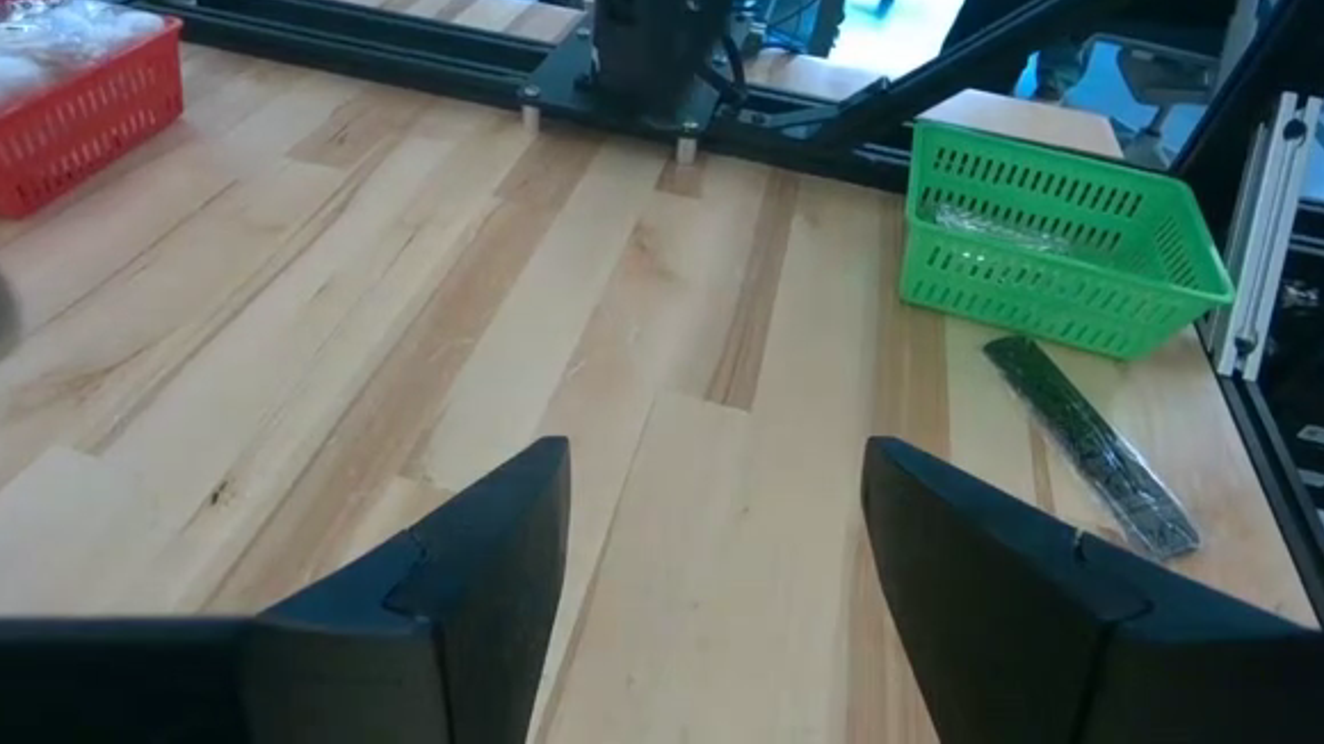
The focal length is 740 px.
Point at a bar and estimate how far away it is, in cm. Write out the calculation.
Pixel: (1092, 446)
Endpoints: (1010, 336), (1181, 556)
Apparent span = √((1181 − 1010)² + (556 − 336)²) = 279 px
Real span ≈ 12.8 cm
Distance = focal length × real span / apparent span = 740 × 12.8 / 279 = 33.9 cm
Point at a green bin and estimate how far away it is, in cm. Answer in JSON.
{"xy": [1060, 231], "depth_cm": 44.4}
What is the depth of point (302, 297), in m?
0.36
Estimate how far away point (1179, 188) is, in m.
0.41
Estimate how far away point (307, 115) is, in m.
0.49
